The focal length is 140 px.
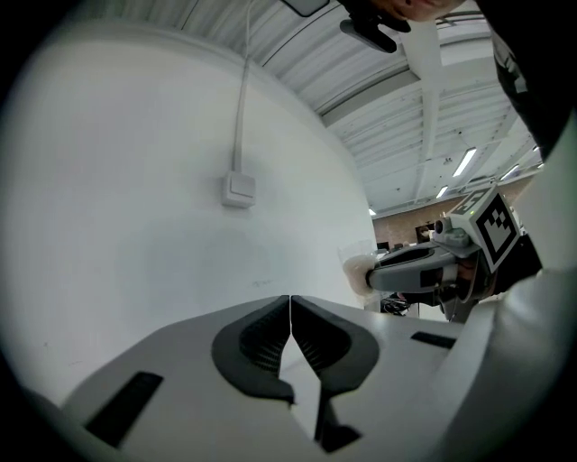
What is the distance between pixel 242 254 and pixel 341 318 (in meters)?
0.326

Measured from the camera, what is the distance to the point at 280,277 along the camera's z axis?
429mm

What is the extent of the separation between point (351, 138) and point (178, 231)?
2.241 meters

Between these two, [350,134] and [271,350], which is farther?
[350,134]

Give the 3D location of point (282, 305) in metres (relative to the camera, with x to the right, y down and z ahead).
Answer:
(-0.005, 0.055, 0.092)

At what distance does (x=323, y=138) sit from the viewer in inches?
42.11

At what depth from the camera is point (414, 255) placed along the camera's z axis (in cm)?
15.2

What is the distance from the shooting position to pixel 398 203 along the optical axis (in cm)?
463.5

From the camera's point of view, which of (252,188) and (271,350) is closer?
(271,350)

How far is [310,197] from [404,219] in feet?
21.506

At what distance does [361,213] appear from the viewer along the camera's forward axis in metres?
1.474

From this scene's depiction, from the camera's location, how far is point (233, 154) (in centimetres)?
38.5

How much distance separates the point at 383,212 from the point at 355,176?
4790 millimetres

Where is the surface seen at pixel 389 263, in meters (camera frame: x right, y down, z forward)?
(0.138, 0.047, 0.162)

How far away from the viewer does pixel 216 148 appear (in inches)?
13.56

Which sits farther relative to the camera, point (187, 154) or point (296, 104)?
point (296, 104)

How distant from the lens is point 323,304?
0.277 feet
